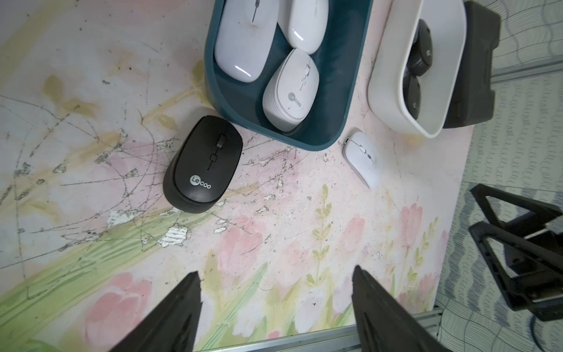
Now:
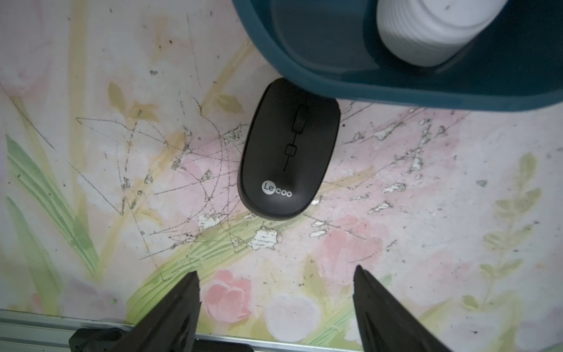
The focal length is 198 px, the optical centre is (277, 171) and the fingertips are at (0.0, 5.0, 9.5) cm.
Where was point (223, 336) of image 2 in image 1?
out of view
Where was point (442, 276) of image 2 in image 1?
[295, 261]
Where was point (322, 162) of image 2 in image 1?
[230, 171]
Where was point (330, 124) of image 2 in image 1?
[237, 148]
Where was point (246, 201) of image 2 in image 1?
[172, 192]
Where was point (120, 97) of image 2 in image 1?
[58, 89]
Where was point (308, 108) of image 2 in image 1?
[225, 136]
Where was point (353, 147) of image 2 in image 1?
[247, 168]
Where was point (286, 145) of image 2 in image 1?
[211, 154]
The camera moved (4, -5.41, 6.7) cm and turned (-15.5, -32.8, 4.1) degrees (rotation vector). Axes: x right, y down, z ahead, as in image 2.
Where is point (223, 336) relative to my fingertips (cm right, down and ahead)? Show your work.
Same point in image 1: out of view, so can't triangulate
Depth ≈ 22.1 cm
Right of the camera ≈ -6.1 cm
Down from the camera ≈ 17.3 cm
Offset = (right, down, depth) − fingertips = (-6.1, 17.3, 22.1) − (0.0, 5.0, 9.5) = (-6.1, 12.3, 12.6) cm
Is that point where the fingertips would close? no
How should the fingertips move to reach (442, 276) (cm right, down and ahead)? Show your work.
Same point in image 1: (295, 261)
Lens distortion: small
Without the rotation = (295, 261) rotated by (15.5, 32.8, -4.1) degrees = (430, 209)
Parallax in y = 209 − 276 = -67 px
Pixels from centre = 209 − 171 = 38 px
Depth = (focal length × move down − pixels from centre × move ahead) ÷ parallax = (198 × (-5.41) − 38 × 6.7) ÷ (-67) = (-1071.18 − 254.6) ÷ (-67) = -1325.78 ÷ (-67) = 19.8 cm
Right of the camera ≈ 16.6 cm
Down from the camera ≈ 9.8 cm
Offset = (right, down, depth) − fingertips = (16.6, 9.8, 19.8) − (0.0, 5.0, 9.5) = (16.6, 4.8, 10.3) cm
Is that point where the fingertips would close? no
